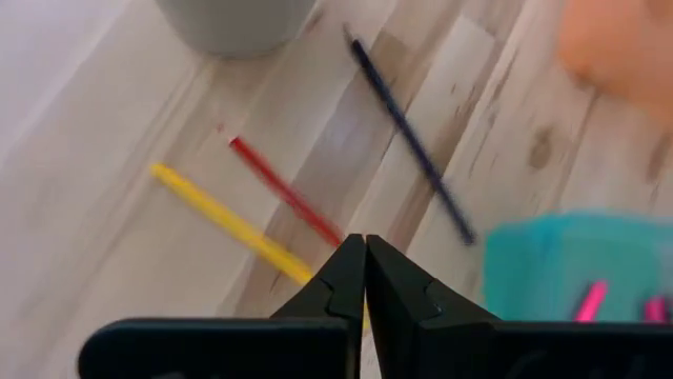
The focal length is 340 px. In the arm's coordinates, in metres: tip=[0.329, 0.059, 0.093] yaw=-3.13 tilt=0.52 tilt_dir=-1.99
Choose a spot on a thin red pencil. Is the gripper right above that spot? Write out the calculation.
Thin red pencil: at (323, 226)
Going straight down, the gripper lands at: (316, 242)
Gap right in the picture ≈ 0.004 m
Gap up in the picture ≈ 0.010 m
Picture right, in the arm's axes = (cos(yaw), sin(yaw)) = (cos(-3.13), sin(-3.13)) = (-1.000, -0.012)
Picture up, in the arm's axes = (-sin(yaw), cos(yaw)) = (0.012, -1.000)
Move = gap right × picture right + gap up × picture up = 0.004 × (-1.000, -0.012) + 0.010 × (0.012, -1.000) = (-0.004, -0.010) m
Goal = tip + move = (0.329, 0.059) + (-0.004, -0.010) = (0.325, 0.049) m
Distance to move = √((-0.004)² + (-0.010)²) = 0.011 m
Lined up (within 0.02 m)? 0.011 < 0.02, so yes
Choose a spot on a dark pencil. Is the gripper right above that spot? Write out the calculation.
Dark pencil: at (374, 79)
Going straight down, the gripper lands at: (316, 242)
Gap right in the picture ≈ 0.038 m
Gap up in the picture ≈ 0.108 m
Picture right, in the arm's axes = (cos(yaw), sin(yaw)) = (cos(-3.13), sin(-3.13)) = (-1.000, -0.012)
Picture up, in the arm's axes = (-sin(yaw), cos(yaw)) = (0.012, -1.000)
Move = gap right × picture right + gap up × picture up = 0.038 × (-1.000, -0.012) + 0.108 × (0.012, -1.000) = (-0.037, -0.108) m
Goal = tip + move = (0.329, 0.059) + (-0.037, -0.108) = (0.292, -0.049) m
Distance to move = √((-0.037)² + (-0.108)²) = 0.114 m
Lined up (within 0.02 m)? 0.114 ≥ 0.02, so no
